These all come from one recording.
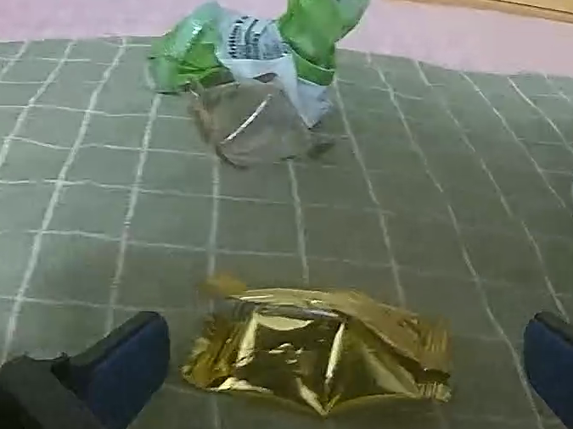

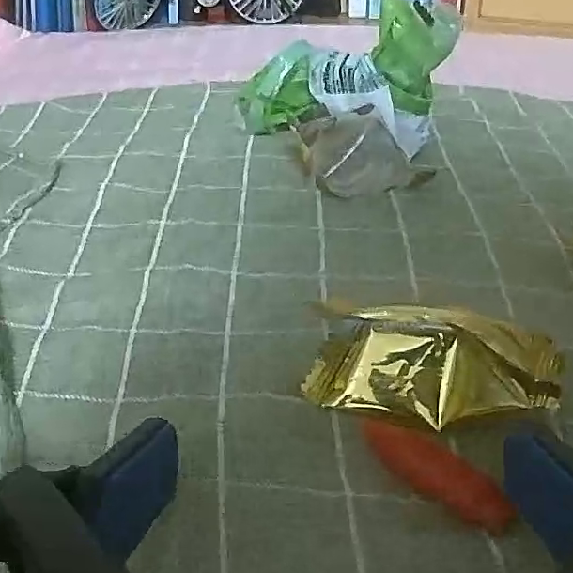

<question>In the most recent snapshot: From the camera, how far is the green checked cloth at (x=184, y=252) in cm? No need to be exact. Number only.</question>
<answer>25</answer>
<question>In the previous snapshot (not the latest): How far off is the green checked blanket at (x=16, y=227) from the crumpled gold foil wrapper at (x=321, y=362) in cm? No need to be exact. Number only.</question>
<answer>12</answer>
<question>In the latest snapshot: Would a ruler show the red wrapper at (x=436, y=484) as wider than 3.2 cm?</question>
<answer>No.</answer>
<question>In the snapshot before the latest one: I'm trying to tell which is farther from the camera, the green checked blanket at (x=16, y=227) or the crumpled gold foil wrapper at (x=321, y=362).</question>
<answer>green checked blanket</answer>
